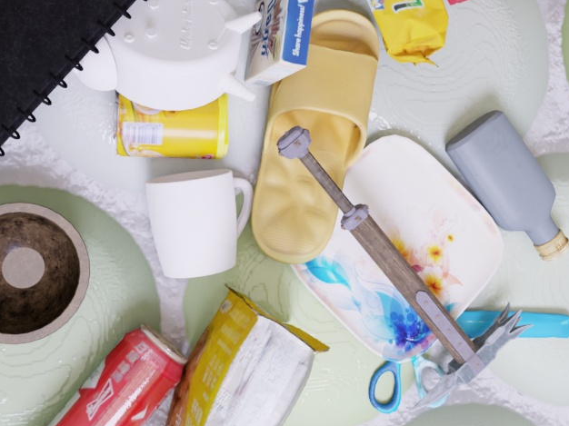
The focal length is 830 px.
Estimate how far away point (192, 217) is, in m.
0.745
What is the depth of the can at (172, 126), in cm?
78.1
